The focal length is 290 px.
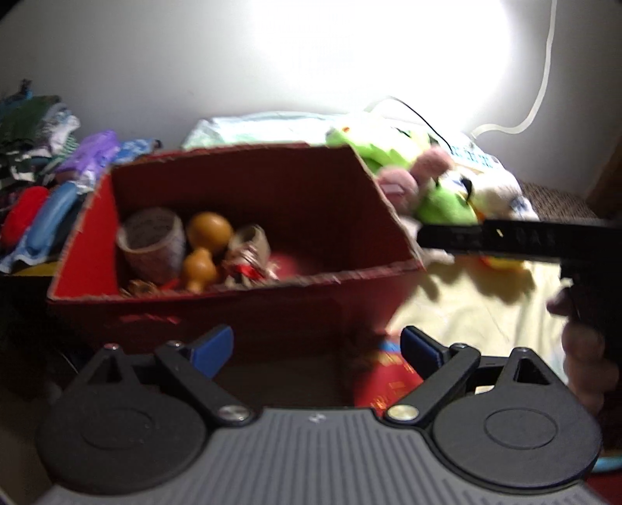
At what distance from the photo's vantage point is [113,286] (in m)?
0.269

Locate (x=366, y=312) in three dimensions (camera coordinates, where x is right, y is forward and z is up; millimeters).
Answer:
(40, 246, -47)

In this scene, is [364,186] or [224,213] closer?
[364,186]

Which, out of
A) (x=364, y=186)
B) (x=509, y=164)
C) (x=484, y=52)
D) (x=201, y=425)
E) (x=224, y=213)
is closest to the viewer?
(x=201, y=425)

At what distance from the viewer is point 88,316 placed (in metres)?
0.166

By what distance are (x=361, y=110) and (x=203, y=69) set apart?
0.439 metres

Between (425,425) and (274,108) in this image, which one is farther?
(274,108)

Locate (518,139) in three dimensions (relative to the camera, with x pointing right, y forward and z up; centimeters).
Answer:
(74.1, 82.3, 44.3)

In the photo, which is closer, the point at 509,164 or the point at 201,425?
the point at 201,425

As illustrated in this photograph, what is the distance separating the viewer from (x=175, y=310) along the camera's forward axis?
182mm

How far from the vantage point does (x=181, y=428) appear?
5.0cm

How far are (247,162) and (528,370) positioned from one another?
0.329 metres

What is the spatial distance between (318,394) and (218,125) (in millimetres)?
639

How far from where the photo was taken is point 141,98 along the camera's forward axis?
0.583 meters

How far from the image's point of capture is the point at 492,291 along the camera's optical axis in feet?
1.239

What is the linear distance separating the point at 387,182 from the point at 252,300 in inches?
7.86

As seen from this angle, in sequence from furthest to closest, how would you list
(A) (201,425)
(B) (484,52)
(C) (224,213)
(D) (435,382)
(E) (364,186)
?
1. (B) (484,52)
2. (C) (224,213)
3. (E) (364,186)
4. (D) (435,382)
5. (A) (201,425)

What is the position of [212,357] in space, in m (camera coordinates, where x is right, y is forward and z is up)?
(-0.049, 0.119, -0.045)

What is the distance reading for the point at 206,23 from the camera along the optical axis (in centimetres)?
47.9

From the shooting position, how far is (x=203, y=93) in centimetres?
62.0

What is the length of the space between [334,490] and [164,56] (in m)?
0.829

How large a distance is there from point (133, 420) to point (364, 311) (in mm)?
214

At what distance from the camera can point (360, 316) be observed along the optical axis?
9.89 inches
